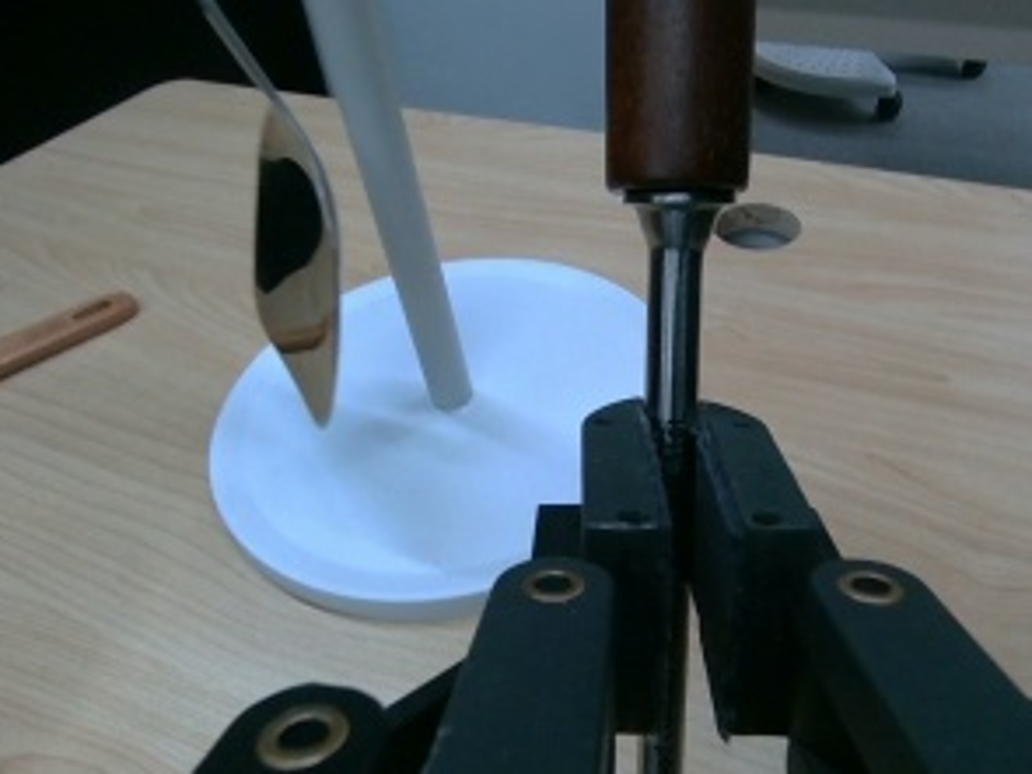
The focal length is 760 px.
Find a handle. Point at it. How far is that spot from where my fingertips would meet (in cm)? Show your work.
Where the fingertips would meet: at (663, 461), depth ≈ 11.2 cm
Handle: at (680, 40), depth ≈ 9.0 cm
Forward = object depth - fingertip depth = 9.0 - 11.2 = -2.2 cm
Right of the fingertips ≈ 0.0 cm
Down from the fingertips ≈ -5.1 cm
Total distance = sqrt(forward^2 + right^2 + down^2) = sqrt((-2.2)^2 + 0.0^2 + (-5.1)^2) = 5.6 cm
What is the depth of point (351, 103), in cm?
23.7
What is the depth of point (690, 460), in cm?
10.2
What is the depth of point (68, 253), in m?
0.466
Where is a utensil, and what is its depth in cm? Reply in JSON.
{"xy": [50, 330], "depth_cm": 39.6}
